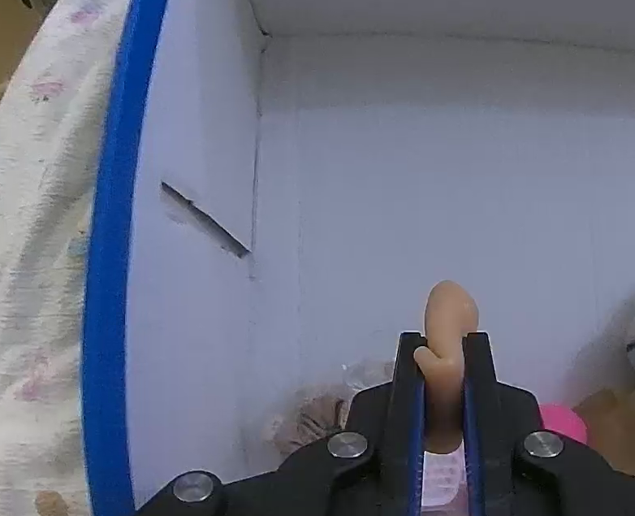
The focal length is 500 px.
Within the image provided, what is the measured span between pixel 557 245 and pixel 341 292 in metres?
0.093

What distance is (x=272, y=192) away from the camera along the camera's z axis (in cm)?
21.4

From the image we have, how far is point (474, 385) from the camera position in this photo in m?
0.094

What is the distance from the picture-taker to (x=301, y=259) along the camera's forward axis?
0.207 metres

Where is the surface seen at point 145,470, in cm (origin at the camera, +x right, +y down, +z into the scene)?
(-4.0, 4.6, 9.9)

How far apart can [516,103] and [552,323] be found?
101 mm

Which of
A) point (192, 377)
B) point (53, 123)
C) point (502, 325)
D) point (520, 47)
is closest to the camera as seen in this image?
point (192, 377)

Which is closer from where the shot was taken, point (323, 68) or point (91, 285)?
point (91, 285)

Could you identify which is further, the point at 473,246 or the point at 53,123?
the point at 53,123

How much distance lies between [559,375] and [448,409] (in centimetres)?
10.6

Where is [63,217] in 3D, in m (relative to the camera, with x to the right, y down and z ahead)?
(-0.136, -0.018, 0.241)

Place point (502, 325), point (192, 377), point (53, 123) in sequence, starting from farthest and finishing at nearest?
point (53, 123) > point (502, 325) > point (192, 377)

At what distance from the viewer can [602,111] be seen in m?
0.201

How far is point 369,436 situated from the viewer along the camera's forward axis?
0.086m

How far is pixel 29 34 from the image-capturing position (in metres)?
0.577

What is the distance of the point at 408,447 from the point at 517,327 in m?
0.127

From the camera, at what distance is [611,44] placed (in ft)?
0.660

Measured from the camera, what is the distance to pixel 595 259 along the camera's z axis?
190 mm

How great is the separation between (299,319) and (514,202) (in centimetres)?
10.3

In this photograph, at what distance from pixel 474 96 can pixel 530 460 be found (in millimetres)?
179

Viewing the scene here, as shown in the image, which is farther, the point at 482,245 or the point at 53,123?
the point at 53,123

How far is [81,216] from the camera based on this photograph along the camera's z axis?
0.242 metres

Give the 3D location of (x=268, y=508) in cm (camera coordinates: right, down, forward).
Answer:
(-0.9, 3.7, 6.9)
